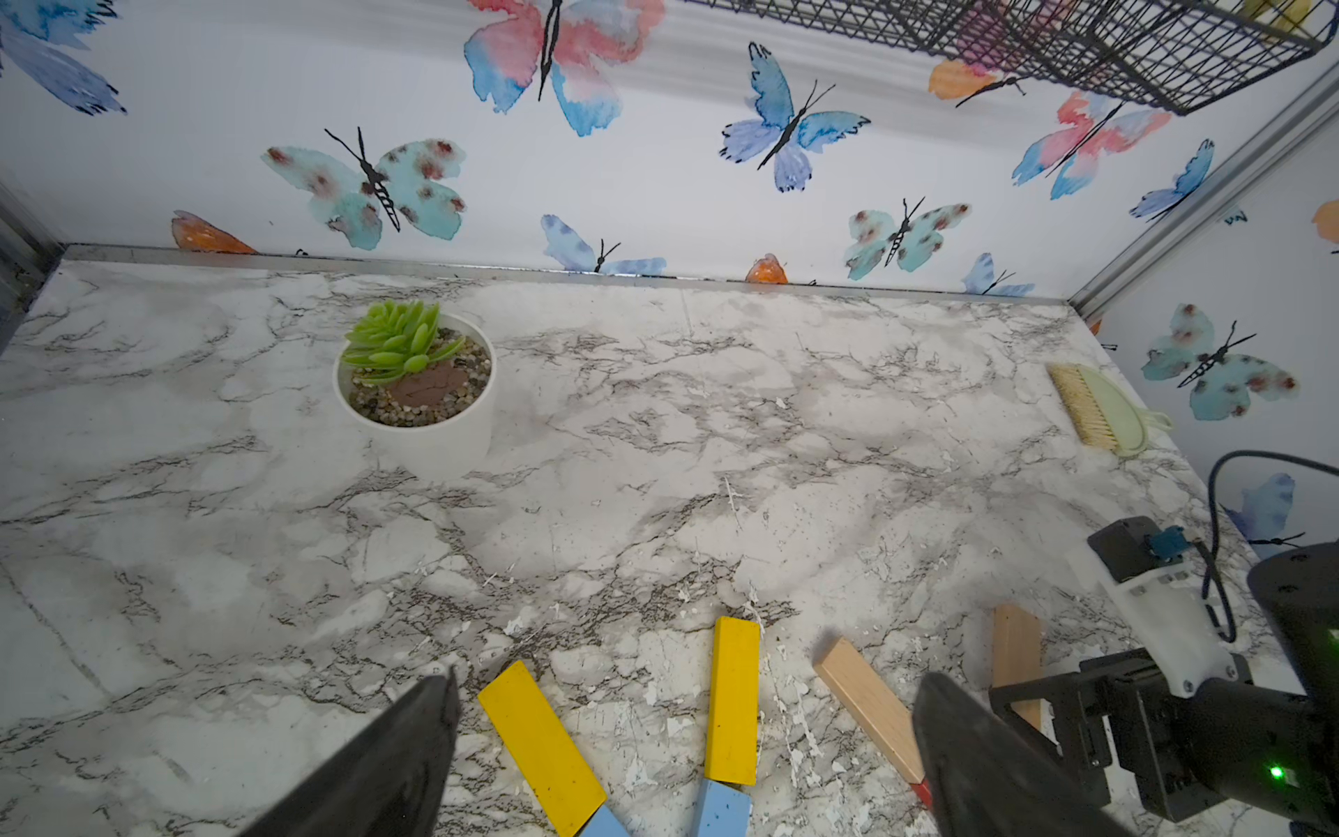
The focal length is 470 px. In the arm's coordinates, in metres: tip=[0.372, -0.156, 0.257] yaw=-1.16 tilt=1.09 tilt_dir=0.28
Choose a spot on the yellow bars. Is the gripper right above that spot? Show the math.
Yellow bars: at (734, 699)
Where the gripper would land: (582, 745)
Gap right in the picture ~ 0.094 m
Gap up in the picture ~ 0.023 m
Picture right, in the arm's axes = (cos(yaw), sin(yaw)) = (cos(-1.16), sin(-1.16)) = (0.399, -0.917)
Picture up, in the arm's axes = (-sin(yaw), cos(yaw)) = (0.917, 0.399)
Move = gap right * picture right + gap up * picture up = 0.094 * (0.399, -0.917) + 0.023 * (0.917, 0.399) = (0.059, -0.077) m
New position = tip + move = (0.372, -0.156) + (0.059, -0.077) = (0.431, -0.233) m
Length of the move = sqrt(0.059**2 + (-0.077)**2) = 0.097 m
Lined up (within 0.02 m)? 0.097 >= 0.02, so no
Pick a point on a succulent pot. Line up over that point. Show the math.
Succulent pot: at (416, 395)
Where the gripper would land: (582, 745)
Gap right in the picture ~ -0.125 m
Gap up in the picture ~ 0.166 m
Picture right, in the arm's axes = (cos(yaw), sin(yaw)) = (cos(-1.16), sin(-1.16)) = (0.399, -0.917)
Picture up, in the arm's axes = (-sin(yaw), cos(yaw)) = (0.917, 0.399)
Move = gap right * picture right + gap up * picture up = -0.125 * (0.399, -0.917) + 0.166 * (0.917, 0.399) = (0.102, 0.181) m
New position = tip + move = (0.372, -0.156) + (0.102, 0.181) = (0.474, 0.025) m
Length of the move = sqrt(0.102**2 + 0.181**2) = 0.208 m
Lined up before moving (within 0.02 m)? 0.208 >= 0.02, so no
